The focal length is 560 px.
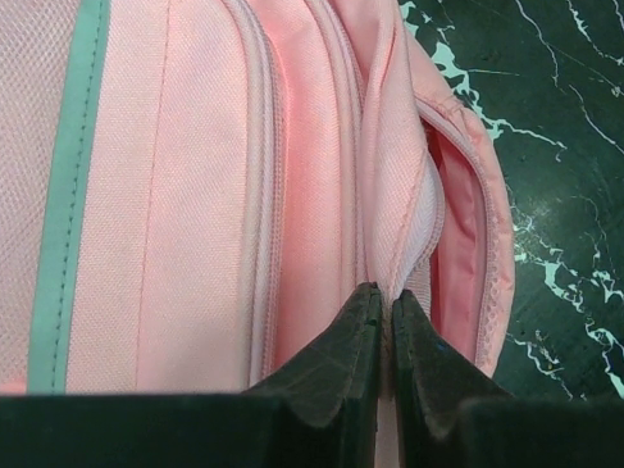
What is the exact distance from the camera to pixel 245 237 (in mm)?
172

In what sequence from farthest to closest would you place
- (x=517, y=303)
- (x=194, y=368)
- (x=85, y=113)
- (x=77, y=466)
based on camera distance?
(x=517, y=303), (x=85, y=113), (x=194, y=368), (x=77, y=466)

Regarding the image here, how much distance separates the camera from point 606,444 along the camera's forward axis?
0.097 feet

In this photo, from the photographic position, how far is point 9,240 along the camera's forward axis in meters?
0.190

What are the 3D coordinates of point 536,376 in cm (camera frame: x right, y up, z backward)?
(12.8, -8.2, -30.2)

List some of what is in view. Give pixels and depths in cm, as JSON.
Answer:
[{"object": "grey strip", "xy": [72, 150], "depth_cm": 19.2}]

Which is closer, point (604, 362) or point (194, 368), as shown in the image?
point (194, 368)

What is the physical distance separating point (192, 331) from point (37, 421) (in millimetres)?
139

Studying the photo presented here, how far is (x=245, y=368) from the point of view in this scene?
166 mm

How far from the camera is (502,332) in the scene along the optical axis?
8.84 inches

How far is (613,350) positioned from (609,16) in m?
0.200

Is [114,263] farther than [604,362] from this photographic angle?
No

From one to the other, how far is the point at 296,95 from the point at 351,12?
0.126 ft

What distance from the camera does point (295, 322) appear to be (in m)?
0.167

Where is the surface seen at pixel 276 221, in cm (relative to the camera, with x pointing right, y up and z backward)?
(-1.0, 0.4, -17.4)

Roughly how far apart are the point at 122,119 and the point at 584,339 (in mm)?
265

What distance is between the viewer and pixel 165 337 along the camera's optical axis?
6.88 inches

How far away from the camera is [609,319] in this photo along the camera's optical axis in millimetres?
304
